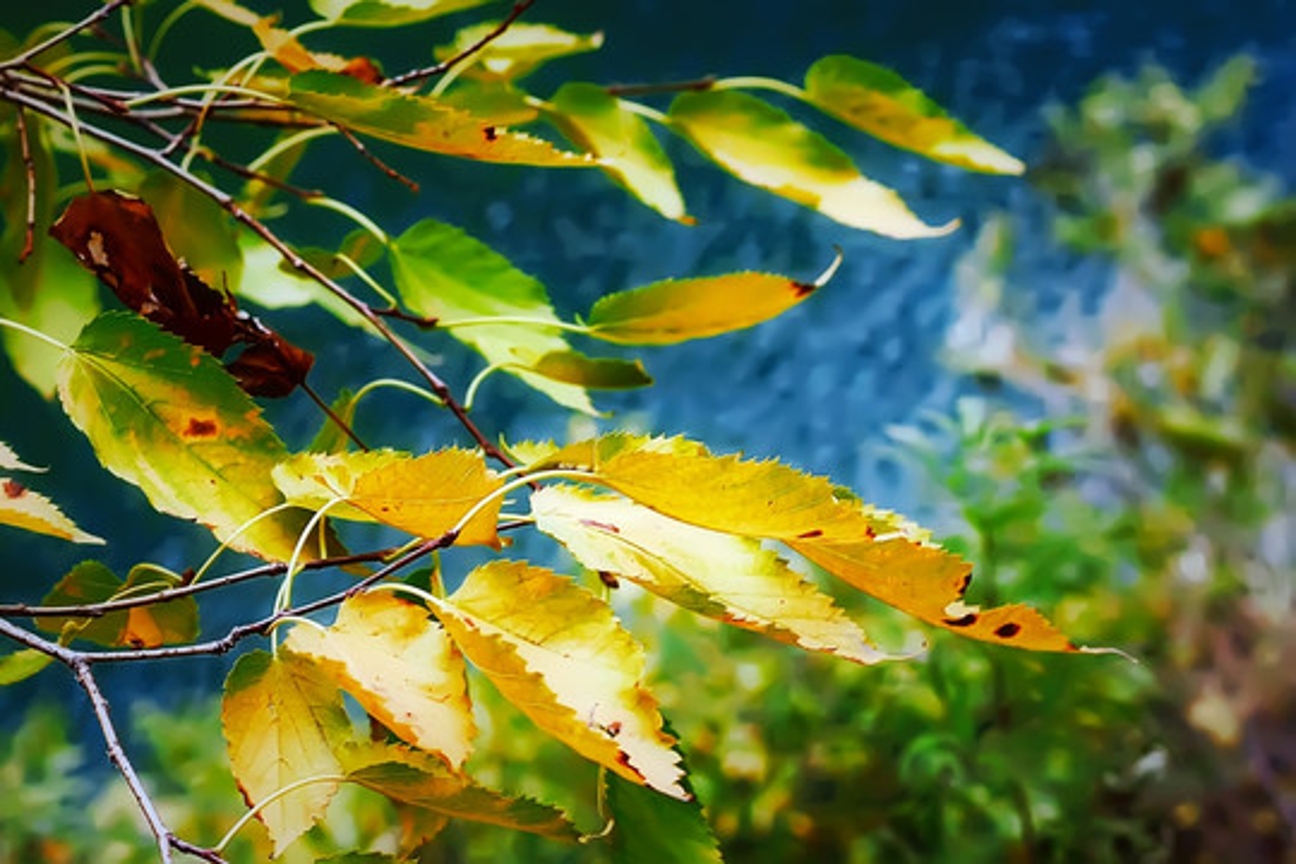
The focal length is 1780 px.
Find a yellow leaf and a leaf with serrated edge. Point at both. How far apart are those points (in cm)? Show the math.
Yellow leaf: at (699, 570), depth ≈ 25.6 cm
Leaf with serrated edge: at (814, 534), depth ≈ 24.8 cm
Difference in the image plane ≈ 1.7 cm
Depth difference = 25.6 - 24.8 = 0.8 cm
Distance = √(difference in the image plane² + depth difference²) = √(1.7² + 0.8²) = 1.9 cm
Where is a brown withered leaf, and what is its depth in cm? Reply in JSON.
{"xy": [174, 291], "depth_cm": 32.7}
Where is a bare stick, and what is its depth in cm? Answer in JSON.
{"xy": [30, 188], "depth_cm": 34.2}
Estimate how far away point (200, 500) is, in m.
0.287
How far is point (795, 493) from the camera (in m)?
0.250
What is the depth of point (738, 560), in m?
0.259
